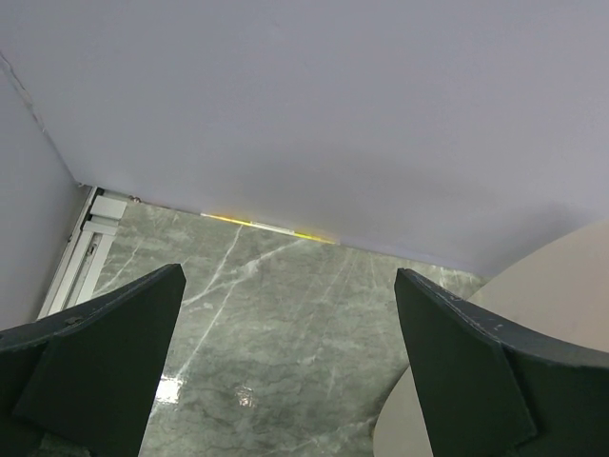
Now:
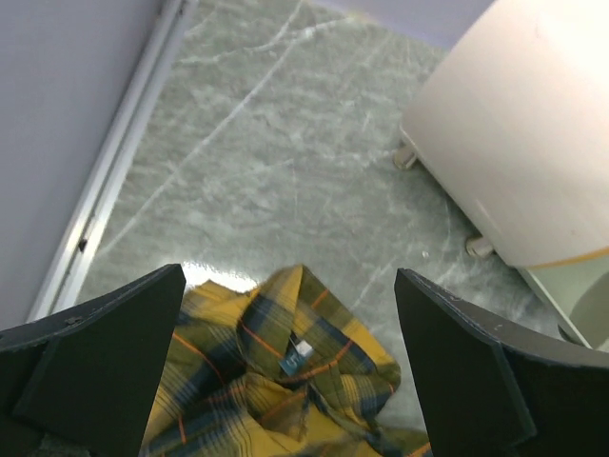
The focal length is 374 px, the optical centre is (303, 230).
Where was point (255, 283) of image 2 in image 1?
out of view
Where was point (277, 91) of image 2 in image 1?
[215, 361]
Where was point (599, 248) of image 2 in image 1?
out of view
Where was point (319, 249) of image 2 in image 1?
out of view
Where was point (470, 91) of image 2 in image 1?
out of view
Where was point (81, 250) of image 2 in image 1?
out of view
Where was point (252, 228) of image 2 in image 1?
out of view
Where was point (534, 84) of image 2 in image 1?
out of view
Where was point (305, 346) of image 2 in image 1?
out of view
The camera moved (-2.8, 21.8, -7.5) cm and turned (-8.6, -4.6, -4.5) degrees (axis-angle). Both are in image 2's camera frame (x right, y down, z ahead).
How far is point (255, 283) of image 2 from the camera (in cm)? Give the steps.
Same point in image 1: out of view, so can't triangulate
Depth ≈ 36.9 cm
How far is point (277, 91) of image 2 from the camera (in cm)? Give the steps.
Same point in image 1: (215, 361)
Lens distortion: small
Without the rotation = (215, 361) rotated by (8.6, 4.6, 4.5) degrees = (242, 294)
Shift in y = 294 - 91 = 203 px
Pixels from centre = 294 - 230 = 64 px
Depth = (focal length · move down - pixels from centre · move ahead) / shift = (374 · 21.8 - 64 · (-7.5)) / 203 = (8153.2 - (-480)) / 203 = 8633.2 / 203 = 42.5 cm
